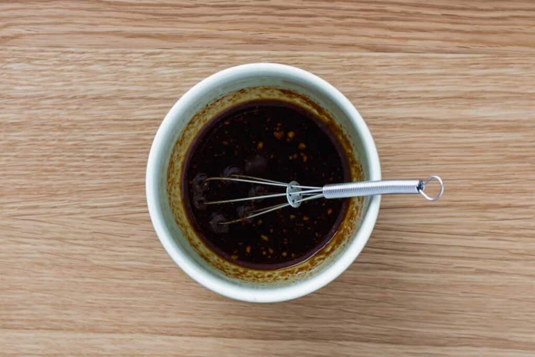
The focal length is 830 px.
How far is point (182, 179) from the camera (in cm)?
56.7
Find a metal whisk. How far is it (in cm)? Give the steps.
Position in the image: (324, 192)
Opposite edges: (205, 203), (443, 185)
Size in the image = √((443 − 205)² + (203 − 185)²) = 239 px
Actual size ≈ 14.4 cm
Distance from the camera = focal length × actual size ÷ size in the image = 830 × 14.4 ÷ 239 = 50.0 cm
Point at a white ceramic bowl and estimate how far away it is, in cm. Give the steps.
Position in the image: (175, 132)
Opposite edges: (228, 296), (286, 66)
Size in the image = √((286 − 228)² + (296 − 66)²) = 237 px
Actual size ≈ 14.8 cm
Distance from the camera = focal length × actual size ÷ size in the image = 830 × 14.8 ÷ 237 = 51.8 cm
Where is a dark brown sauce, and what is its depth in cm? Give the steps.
Position in the image: (267, 158)
Opposite edges: (263, 267), (266, 101)
Size in the image = √((266 − 263)² + (267 − 101)²) = 166 px
Actual size ≈ 11.5 cm
Distance from the camera = focal length × actual size ÷ size in the image = 830 × 11.5 ÷ 166 = 57.5 cm
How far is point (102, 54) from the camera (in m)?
0.609
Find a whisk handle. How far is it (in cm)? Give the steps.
Position in the image: (380, 187)
Opposite edges: (322, 191), (443, 185)
Size in the image = √((443 − 322)² + (191 − 185)²) = 121 px
Actual size ≈ 7.0 cm
Distance from the camera = focal length × actual size ÷ size in the image = 830 × 7.0 ÷ 121 = 48.0 cm
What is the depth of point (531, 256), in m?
0.618
